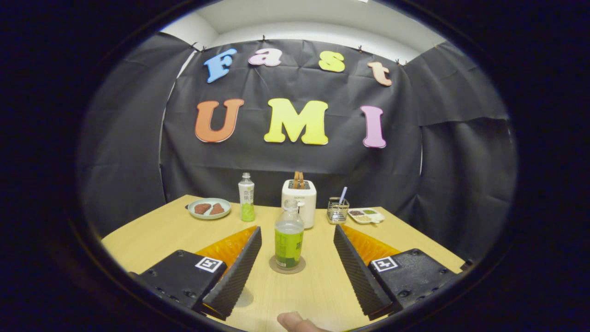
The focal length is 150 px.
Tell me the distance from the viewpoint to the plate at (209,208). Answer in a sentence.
That's 22.2 inches.
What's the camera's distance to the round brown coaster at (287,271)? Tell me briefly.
Approximately 11.1 inches.
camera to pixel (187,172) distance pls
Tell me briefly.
Around 28.1 inches.
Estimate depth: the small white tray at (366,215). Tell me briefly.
Somewhere near 23.9 inches.
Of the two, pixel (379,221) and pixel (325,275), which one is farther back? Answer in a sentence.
It would be pixel (379,221).
